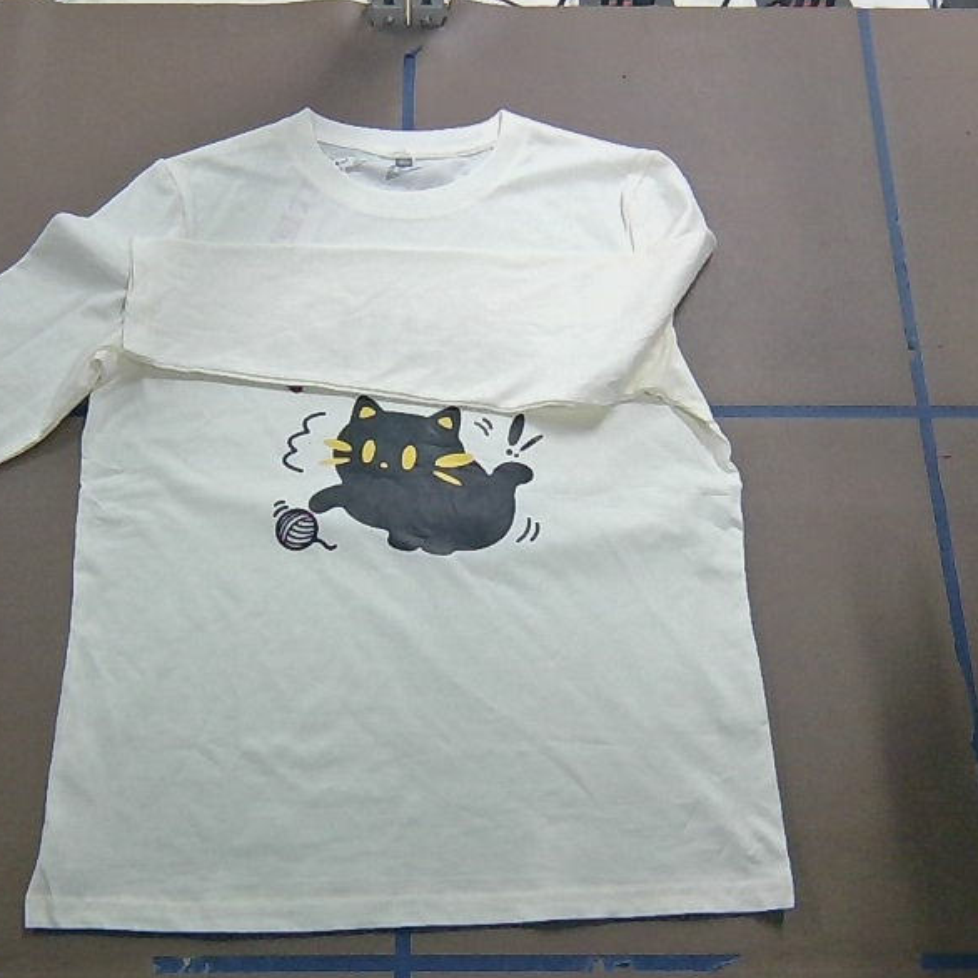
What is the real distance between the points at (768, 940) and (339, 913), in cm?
28.1
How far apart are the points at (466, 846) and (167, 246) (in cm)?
52.5
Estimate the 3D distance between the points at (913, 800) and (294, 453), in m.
0.504
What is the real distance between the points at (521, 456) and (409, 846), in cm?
30.0
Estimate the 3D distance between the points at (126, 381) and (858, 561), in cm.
56.8
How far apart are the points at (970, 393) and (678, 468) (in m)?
0.239
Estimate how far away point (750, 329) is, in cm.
92.9
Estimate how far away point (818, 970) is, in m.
0.759
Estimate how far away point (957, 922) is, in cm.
76.6
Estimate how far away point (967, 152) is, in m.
0.986
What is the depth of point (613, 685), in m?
0.821
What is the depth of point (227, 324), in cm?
92.1
